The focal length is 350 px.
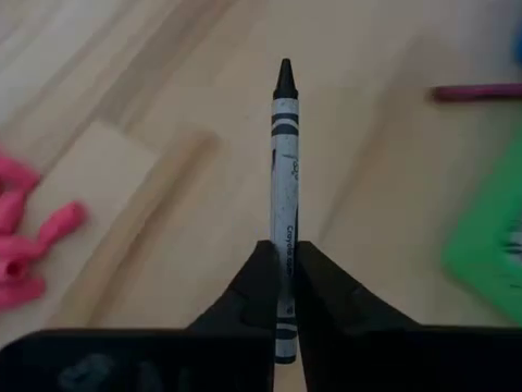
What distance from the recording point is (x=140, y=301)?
16.3 cm

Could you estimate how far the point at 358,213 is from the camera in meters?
0.190

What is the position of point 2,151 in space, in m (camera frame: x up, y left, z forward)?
(0.023, 0.132, 0.175)

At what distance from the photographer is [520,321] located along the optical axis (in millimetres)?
175

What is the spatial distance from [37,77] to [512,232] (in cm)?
26.8

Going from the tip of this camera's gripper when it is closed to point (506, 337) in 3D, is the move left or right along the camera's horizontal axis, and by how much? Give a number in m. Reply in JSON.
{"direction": "right", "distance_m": 0.017}

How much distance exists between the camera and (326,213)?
18.7 cm

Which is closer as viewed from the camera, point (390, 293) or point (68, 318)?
point (68, 318)

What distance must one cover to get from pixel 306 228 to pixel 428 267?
6.8 cm

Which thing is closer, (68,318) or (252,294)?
(252,294)

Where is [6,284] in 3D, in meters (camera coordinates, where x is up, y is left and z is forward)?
(-0.039, 0.111, 0.149)

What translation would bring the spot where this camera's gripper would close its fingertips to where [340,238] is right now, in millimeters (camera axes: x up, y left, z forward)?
(-2, -34, 75)

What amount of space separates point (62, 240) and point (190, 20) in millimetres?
144

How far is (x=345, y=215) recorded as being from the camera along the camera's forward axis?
0.619 ft

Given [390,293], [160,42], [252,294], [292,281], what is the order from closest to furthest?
[252,294] → [292,281] → [390,293] → [160,42]

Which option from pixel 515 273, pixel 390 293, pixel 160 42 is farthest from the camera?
pixel 160 42

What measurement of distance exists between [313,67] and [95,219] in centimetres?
15.0

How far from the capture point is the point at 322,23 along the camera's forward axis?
0.223m

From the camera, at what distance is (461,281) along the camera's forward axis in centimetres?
18.5

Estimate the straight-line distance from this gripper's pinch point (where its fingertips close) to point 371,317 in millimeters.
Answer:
49

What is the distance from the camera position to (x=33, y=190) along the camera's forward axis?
17.1cm

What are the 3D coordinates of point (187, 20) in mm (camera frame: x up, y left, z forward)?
(105, 44, 211)

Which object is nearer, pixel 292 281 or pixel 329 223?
pixel 292 281

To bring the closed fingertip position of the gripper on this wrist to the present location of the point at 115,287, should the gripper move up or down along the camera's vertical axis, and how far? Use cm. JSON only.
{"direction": "down", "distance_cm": 2.3}

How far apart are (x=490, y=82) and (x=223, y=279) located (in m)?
0.207

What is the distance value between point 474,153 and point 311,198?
0.105 metres

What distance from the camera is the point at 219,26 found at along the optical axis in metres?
0.213
